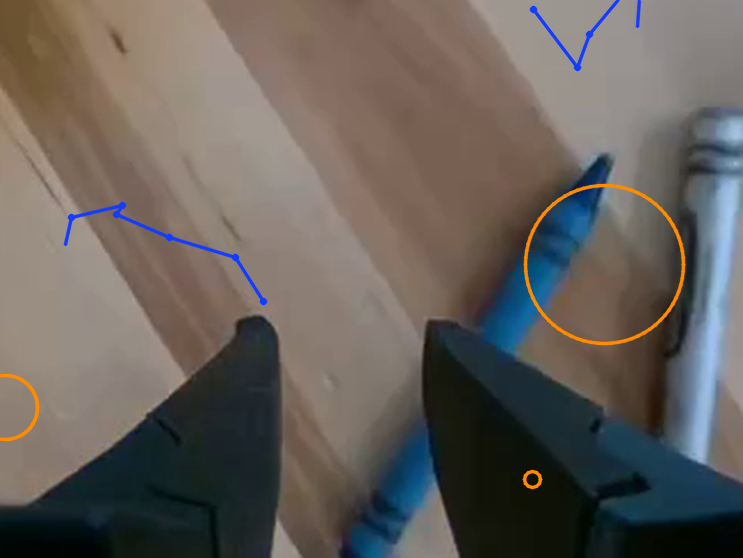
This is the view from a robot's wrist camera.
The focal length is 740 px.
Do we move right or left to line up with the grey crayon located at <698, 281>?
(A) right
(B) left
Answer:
(A) right
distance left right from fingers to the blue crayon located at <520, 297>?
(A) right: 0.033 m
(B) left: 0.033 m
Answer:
(A) right: 0.033 m
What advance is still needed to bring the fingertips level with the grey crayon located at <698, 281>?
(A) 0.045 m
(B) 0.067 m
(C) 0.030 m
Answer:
(C) 0.030 m
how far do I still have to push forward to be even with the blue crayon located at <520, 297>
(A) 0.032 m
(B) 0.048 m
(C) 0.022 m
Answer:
(A) 0.032 m
